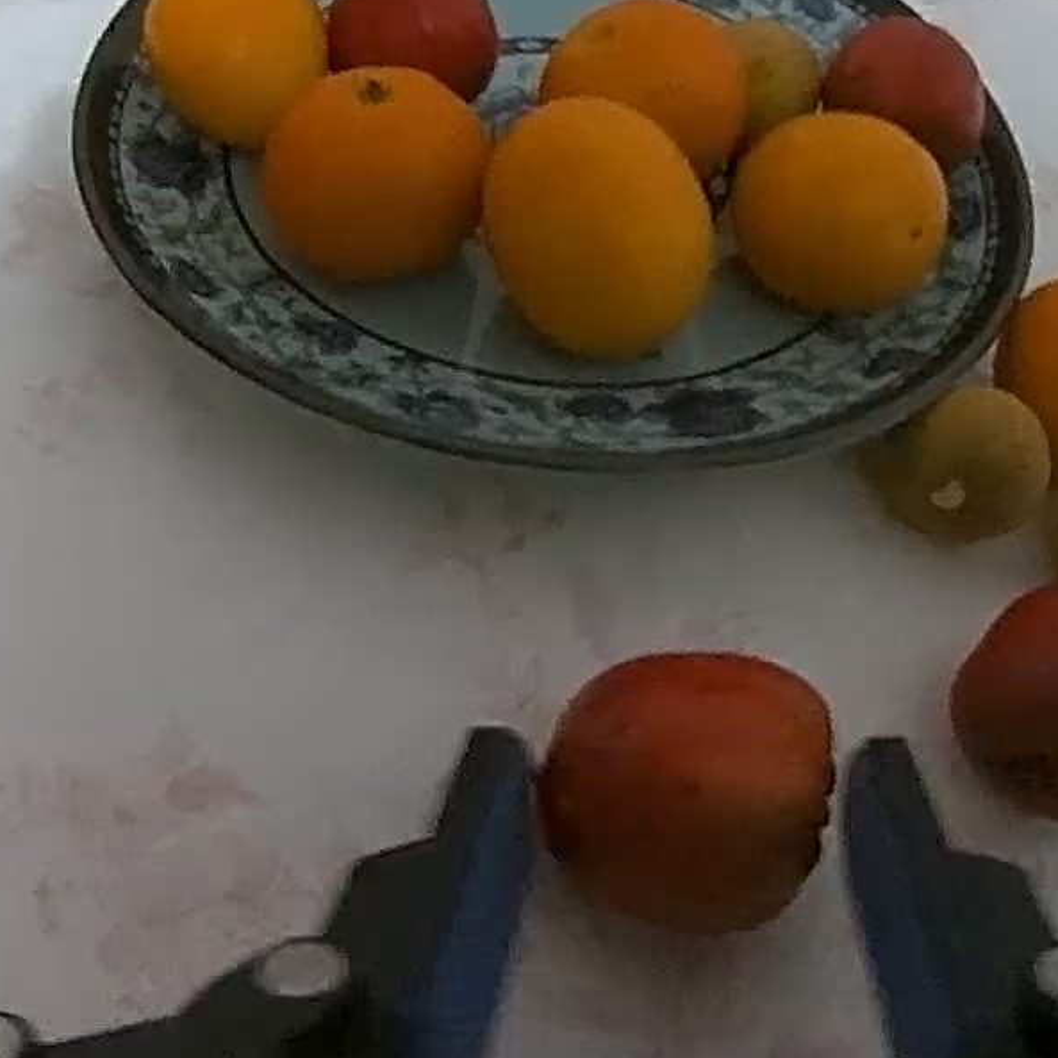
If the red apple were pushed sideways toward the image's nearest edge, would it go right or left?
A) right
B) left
A) right

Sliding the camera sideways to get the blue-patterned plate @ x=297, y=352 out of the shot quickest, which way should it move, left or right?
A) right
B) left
A) right

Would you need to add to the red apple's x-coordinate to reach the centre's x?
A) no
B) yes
A) no

